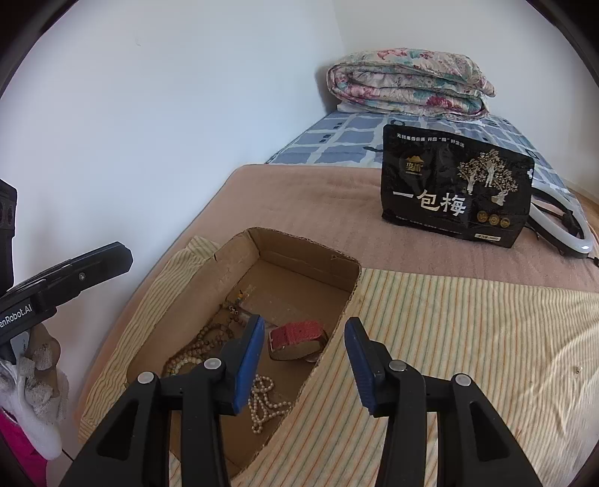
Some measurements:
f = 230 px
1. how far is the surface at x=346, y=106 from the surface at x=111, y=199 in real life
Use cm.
98.0
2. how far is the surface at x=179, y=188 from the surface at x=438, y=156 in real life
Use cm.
48.3
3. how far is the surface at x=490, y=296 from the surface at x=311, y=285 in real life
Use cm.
23.9
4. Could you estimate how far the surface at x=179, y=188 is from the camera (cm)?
43.0
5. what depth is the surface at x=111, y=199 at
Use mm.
296
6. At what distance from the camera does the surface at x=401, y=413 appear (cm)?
5.0
